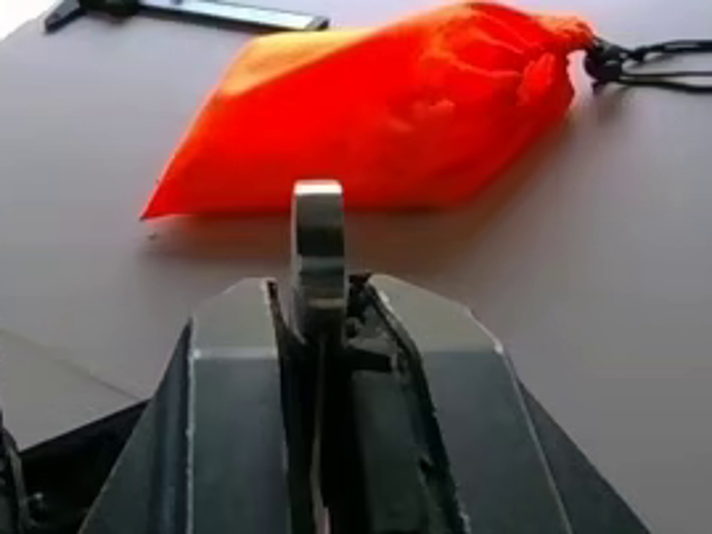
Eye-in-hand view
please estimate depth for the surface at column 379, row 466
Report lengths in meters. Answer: 0.071 meters
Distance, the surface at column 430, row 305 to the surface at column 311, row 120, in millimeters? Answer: 392 millimeters
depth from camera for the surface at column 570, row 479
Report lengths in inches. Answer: 2.8 inches
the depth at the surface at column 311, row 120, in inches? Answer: 18.6 inches
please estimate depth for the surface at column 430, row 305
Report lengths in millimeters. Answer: 88 millimeters
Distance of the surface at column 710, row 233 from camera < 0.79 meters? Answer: yes
